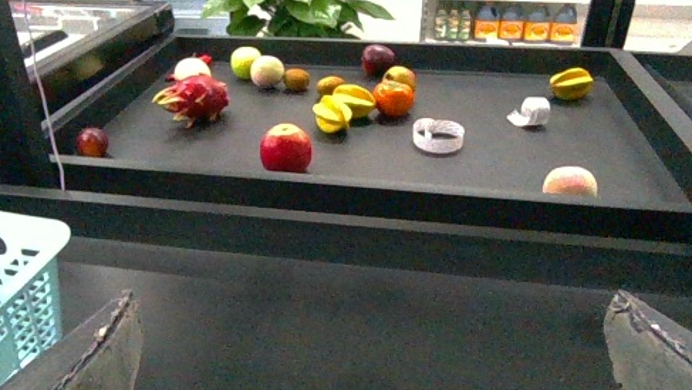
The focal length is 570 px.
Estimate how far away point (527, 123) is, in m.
1.162
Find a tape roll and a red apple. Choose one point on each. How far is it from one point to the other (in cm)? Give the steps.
Tape roll: pixel (435, 135), depth: about 111.4 cm
Red apple: pixel (287, 150), depth: about 98.8 cm
Gap across the image: about 28.6 cm
Depth gap = 111.4 - 98.8 = 12.6 cm
Total distance = sqrt(gap across the image^2 + depth gap^2) = sqrt(28.6^2 + 12.6^2) = 31.3 cm
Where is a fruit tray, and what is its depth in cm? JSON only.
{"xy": [647, 155], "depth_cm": 105.1}
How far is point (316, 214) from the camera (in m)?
0.801
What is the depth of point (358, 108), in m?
1.196
